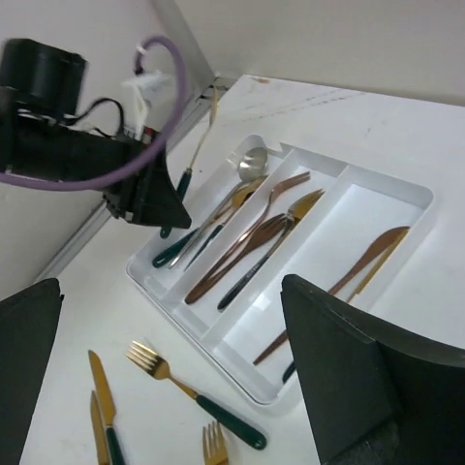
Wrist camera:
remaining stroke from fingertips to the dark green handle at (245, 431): 6 millimetres
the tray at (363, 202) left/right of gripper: right
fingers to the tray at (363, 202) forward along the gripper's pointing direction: 223 millimetres
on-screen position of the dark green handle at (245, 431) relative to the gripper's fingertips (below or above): below
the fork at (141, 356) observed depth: 468 millimetres
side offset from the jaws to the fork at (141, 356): left 46 millimetres
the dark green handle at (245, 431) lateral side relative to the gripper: right
